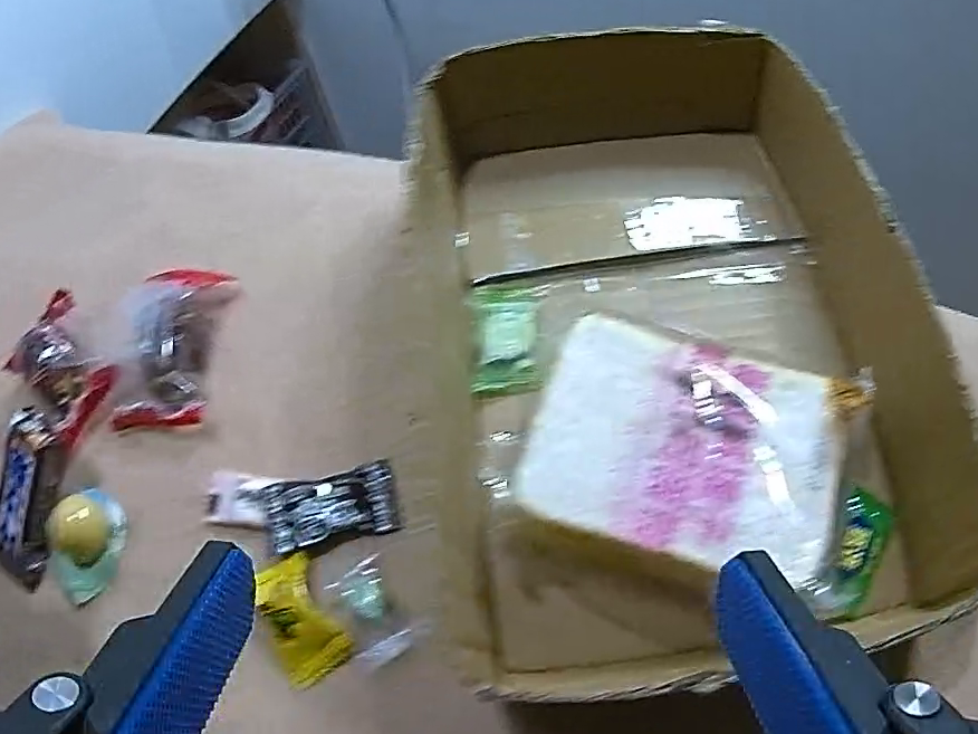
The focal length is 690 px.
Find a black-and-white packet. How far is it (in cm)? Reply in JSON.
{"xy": [331, 505], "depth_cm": 24.4}
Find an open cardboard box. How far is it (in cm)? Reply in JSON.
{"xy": [935, 335], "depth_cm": 18.8}
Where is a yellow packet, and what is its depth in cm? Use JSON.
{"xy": [297, 617], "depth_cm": 22.5}
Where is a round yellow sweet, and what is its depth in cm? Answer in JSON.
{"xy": [85, 526], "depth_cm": 24.8}
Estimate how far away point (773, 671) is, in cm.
8.7
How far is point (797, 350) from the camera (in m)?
0.253
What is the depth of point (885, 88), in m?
0.534
